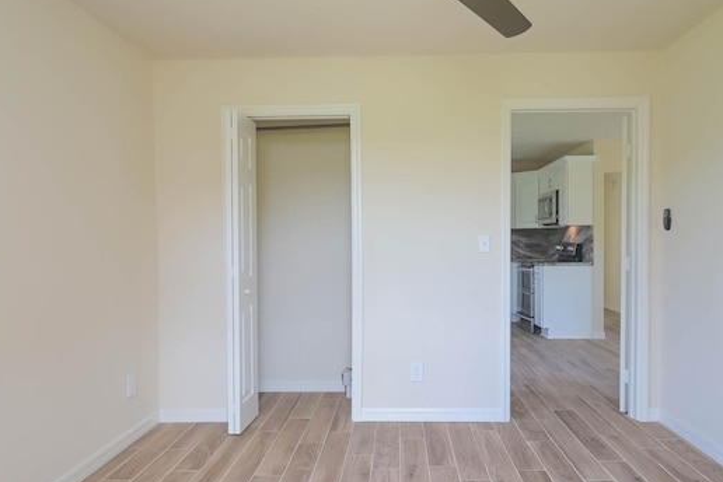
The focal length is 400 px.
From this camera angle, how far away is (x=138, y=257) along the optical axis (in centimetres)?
252

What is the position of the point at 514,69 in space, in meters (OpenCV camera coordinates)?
(1.03, -1.16, 2.73)

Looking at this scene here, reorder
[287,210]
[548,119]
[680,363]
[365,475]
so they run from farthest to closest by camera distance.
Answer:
1. [548,119]
2. [287,210]
3. [680,363]
4. [365,475]

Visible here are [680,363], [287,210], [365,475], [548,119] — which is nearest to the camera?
[365,475]

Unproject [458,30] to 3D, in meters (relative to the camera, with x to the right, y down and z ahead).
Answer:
(0.57, -1.25, 2.37)

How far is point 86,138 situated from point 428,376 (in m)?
2.55

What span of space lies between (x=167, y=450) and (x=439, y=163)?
250cm

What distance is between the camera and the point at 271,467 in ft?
7.29

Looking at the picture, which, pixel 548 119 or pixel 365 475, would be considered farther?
pixel 548 119

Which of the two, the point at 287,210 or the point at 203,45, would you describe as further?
the point at 287,210

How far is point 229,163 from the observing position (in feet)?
8.38

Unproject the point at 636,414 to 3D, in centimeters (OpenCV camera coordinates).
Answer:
(185, 117, 281)

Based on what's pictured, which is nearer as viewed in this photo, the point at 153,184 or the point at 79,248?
the point at 79,248

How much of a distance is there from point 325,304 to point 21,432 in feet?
6.87

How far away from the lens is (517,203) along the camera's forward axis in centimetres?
614

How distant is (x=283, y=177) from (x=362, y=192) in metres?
0.96

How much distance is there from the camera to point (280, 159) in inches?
133

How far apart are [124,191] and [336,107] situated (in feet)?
4.81

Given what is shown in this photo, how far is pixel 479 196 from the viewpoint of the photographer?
108 inches

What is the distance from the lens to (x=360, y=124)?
107 inches

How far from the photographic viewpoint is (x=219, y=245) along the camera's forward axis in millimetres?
2732

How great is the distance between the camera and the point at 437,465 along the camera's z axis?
225 cm

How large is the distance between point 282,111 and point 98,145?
1132 millimetres
